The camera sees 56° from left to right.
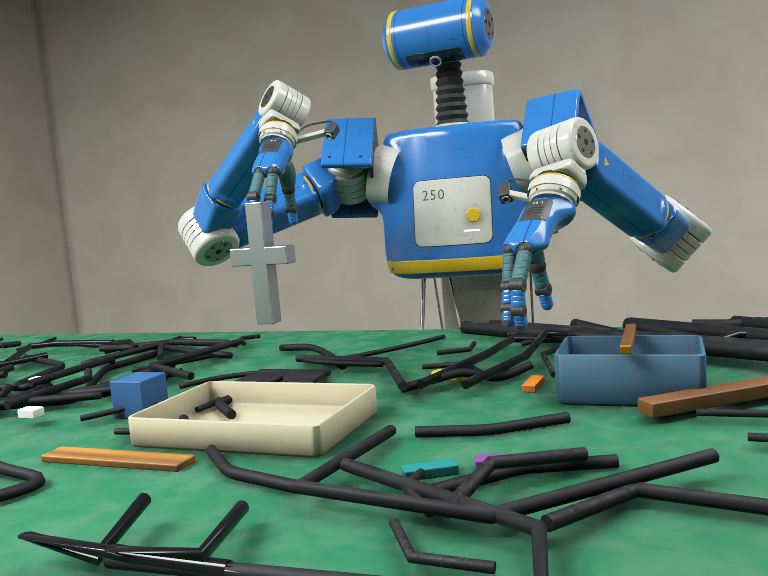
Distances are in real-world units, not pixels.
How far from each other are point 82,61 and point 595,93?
2.942m

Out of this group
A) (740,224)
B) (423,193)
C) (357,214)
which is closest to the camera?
(423,193)

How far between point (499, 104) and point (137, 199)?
2190mm

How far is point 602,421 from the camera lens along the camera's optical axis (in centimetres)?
76.0

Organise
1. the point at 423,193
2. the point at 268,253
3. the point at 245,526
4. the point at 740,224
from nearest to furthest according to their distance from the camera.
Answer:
the point at 245,526 → the point at 268,253 → the point at 423,193 → the point at 740,224

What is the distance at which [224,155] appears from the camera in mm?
3980

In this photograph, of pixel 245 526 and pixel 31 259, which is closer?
pixel 245 526

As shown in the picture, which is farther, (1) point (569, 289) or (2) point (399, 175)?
(1) point (569, 289)

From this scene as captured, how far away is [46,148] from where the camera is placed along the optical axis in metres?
4.344

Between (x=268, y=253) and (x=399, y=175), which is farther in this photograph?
(x=399, y=175)

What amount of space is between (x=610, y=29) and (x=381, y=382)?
2.715m

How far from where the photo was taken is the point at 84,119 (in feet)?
14.088

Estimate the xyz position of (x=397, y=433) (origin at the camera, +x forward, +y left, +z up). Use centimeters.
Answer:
(77.6, -1.5, -15.7)

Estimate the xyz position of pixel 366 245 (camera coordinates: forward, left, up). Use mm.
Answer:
(3746, 91, 221)

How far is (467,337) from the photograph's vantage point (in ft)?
4.187

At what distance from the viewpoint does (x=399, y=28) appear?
1402mm

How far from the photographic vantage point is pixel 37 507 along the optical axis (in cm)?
65.0

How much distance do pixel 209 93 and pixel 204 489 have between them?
142.47 inches

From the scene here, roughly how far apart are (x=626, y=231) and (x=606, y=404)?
1.152 ft

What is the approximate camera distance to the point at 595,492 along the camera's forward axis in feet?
1.783

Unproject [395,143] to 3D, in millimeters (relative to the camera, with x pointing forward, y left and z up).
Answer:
(1488, -24, 299)

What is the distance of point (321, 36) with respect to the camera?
367.7 cm

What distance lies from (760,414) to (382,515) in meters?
0.400
